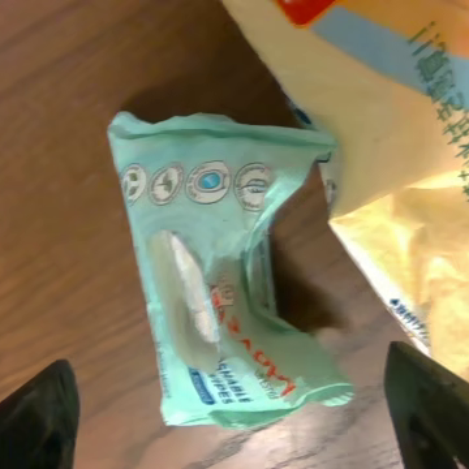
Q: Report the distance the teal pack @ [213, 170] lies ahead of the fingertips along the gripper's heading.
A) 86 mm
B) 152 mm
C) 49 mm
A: C
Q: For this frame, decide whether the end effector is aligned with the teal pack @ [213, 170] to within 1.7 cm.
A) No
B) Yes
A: A
